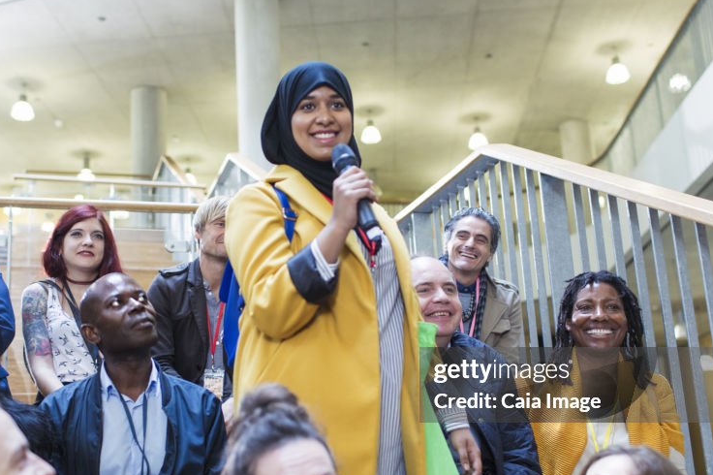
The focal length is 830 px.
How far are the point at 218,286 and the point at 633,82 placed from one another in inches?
437

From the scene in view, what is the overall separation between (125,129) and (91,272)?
1110 centimetres

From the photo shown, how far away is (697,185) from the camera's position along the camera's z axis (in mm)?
9199

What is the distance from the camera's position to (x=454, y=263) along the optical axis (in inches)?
137

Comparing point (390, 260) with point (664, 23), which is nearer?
point (390, 260)

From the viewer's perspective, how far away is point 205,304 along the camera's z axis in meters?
3.16

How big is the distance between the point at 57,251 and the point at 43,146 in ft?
39.8

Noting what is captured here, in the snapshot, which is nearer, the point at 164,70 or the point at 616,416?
the point at 616,416

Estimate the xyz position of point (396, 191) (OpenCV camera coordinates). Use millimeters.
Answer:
(853, -979, 17939)

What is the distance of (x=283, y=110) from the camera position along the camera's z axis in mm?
2018

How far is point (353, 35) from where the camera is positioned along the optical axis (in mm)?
10717

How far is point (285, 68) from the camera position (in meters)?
11.5

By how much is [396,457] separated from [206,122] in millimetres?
12367

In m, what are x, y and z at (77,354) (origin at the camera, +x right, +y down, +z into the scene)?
(-1.05, 0.44, 3.08)

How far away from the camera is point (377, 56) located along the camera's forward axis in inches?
449

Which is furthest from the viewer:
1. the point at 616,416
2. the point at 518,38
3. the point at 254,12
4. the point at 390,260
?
the point at 518,38

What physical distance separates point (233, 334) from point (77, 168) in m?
14.6

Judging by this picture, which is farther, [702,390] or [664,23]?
[664,23]

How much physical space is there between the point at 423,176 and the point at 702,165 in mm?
8608

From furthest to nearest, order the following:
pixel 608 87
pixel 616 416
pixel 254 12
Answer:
pixel 608 87, pixel 254 12, pixel 616 416

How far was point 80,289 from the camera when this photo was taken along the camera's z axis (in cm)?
328

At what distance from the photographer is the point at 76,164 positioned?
51.1 feet

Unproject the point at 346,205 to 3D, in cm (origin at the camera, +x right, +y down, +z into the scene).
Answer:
(-2, -7, 172)
